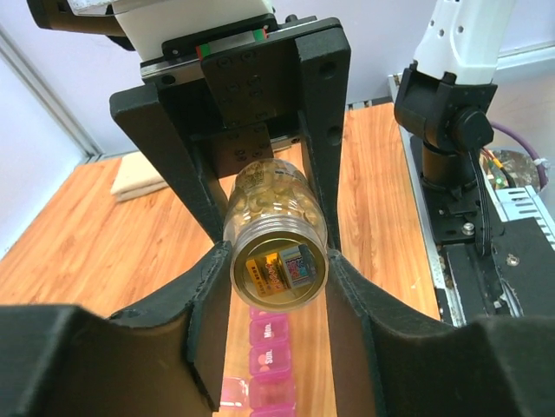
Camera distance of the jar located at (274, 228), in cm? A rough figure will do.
13 centimetres from the camera.

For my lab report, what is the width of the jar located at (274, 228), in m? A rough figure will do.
0.05 metres or so.

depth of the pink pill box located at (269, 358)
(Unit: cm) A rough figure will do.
Somewhere near 32 centimetres.

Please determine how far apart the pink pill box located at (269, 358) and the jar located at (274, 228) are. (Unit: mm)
Approximately 227 millimetres.

